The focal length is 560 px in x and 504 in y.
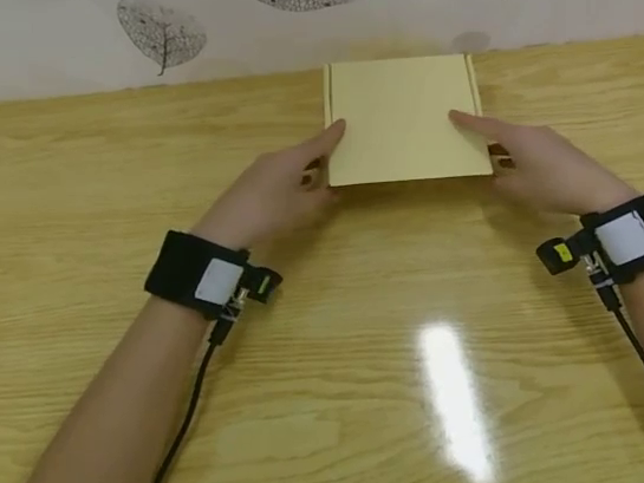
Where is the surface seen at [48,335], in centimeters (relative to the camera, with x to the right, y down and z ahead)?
(-23.2, 8.8, 53.2)

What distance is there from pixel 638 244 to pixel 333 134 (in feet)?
0.89

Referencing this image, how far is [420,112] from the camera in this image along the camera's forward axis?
517 millimetres

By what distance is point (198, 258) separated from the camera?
1.326 ft

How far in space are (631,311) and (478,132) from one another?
0.21m

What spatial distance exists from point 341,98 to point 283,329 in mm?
246

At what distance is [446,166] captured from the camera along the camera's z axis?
485 mm

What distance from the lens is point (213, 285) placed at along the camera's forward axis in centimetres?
40.3

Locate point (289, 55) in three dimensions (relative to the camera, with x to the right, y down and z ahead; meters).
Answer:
(-0.036, -0.227, 0.608)

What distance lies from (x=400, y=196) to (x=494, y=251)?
109mm

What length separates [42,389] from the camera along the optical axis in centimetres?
51.2

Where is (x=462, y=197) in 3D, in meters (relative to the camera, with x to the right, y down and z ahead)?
(0.136, -0.047, 0.528)

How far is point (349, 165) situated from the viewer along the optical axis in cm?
49.8

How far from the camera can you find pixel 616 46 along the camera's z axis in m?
0.58

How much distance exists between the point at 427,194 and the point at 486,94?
0.16 meters

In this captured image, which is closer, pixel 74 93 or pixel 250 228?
pixel 250 228

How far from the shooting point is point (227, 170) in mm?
598

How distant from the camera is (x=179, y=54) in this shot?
23.60 inches

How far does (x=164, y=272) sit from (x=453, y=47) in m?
0.41
